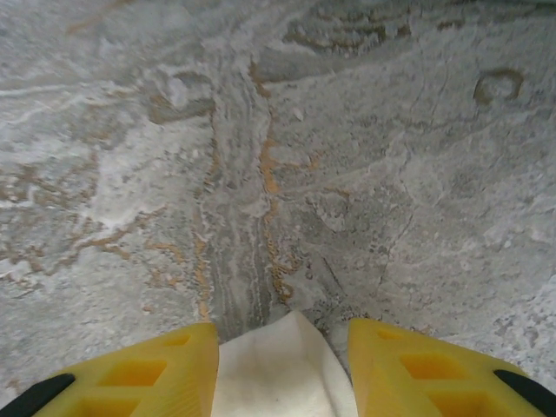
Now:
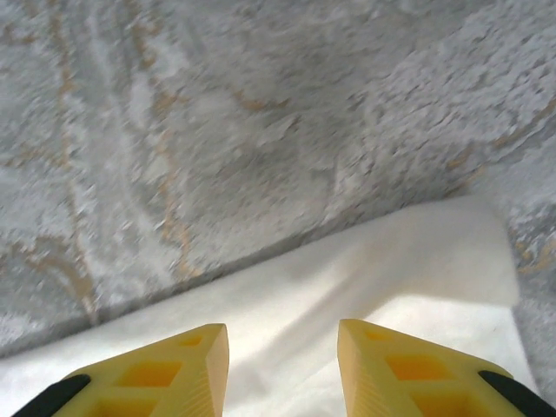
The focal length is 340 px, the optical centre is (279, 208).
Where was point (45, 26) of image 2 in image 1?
[191, 270]
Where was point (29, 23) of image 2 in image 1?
[176, 268]
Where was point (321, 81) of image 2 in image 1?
[462, 306]
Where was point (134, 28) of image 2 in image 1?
[273, 267]
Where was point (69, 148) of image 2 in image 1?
hidden
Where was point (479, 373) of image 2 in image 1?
on the gripper
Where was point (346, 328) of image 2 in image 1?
on the gripper
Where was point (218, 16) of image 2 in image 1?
[354, 253]
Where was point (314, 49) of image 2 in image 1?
[451, 278]
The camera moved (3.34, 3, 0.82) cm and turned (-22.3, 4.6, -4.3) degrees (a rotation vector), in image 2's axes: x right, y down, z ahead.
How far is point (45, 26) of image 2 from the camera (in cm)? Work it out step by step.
Match in image 1: (191, 270)
Lens distortion: small
With the camera's turn undone = (191, 270) rotated by (22.3, -4.6, 4.3) degrees = (160, 128)
Parallax in x = 160 − 45 = 115 px
Pixels from centre = 160 − 279 = -119 px
Depth = (focal length × move right − pixels from centre × move ahead) ÷ parallax = (340 × 3.34 − (-119) × 0.82) ÷ 115 = (1135.6 − (-97.58)) ÷ 115 = 1233.18 ÷ 115 = 10.7 cm
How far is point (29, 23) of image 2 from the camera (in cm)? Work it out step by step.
Match in image 1: (176, 268)
Lens distortion: small
With the camera's turn undone = (176, 268) rotated by (22.3, -4.6, 4.3) degrees = (144, 124)
Parallax in x = 144 − 29 = 115 px
Pixels from centre = 144 − 279 = -135 px
Depth = (focal length × move right − pixels from centre × move ahead) ÷ parallax = (340 × 3.34 − (-135) × 0.82) ÷ 115 = (1135.6 − (-110.7)) ÷ 115 = 1246.3 ÷ 115 = 10.8 cm
